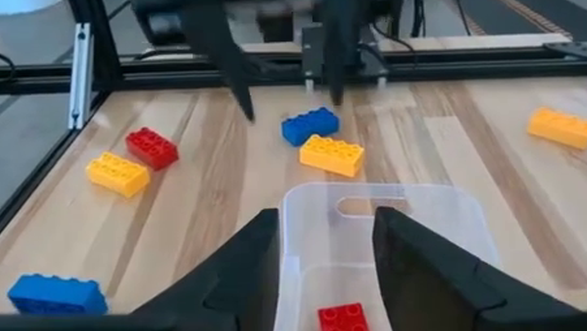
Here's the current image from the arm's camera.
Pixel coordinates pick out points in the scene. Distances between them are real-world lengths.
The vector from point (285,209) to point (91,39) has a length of 18 inches.
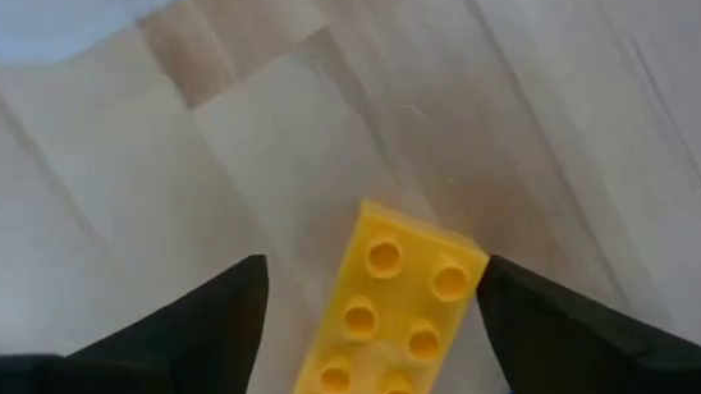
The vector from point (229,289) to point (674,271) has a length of 5 inches.
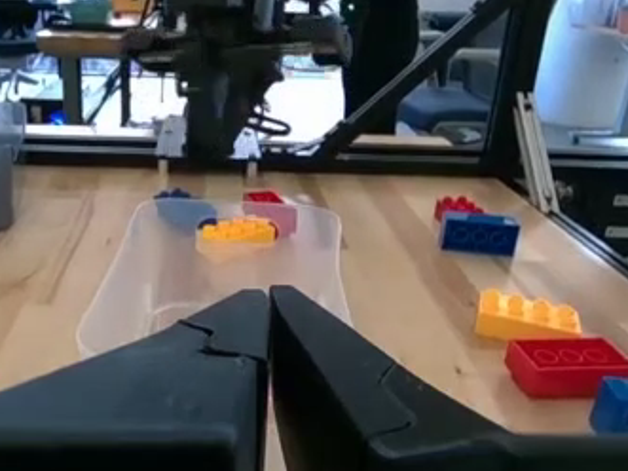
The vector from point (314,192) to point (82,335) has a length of 14 inches.
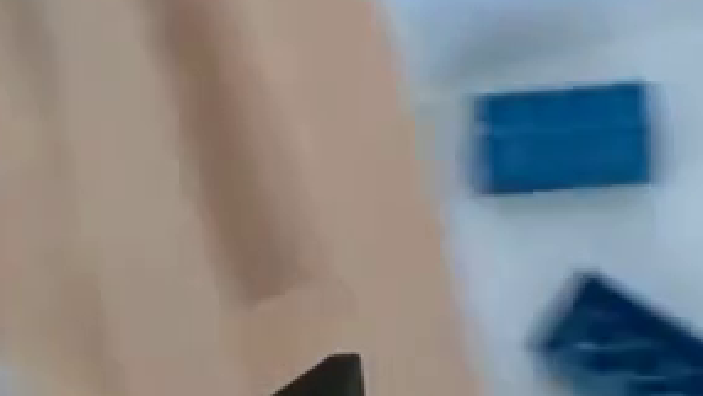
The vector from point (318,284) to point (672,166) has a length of 5 inches.
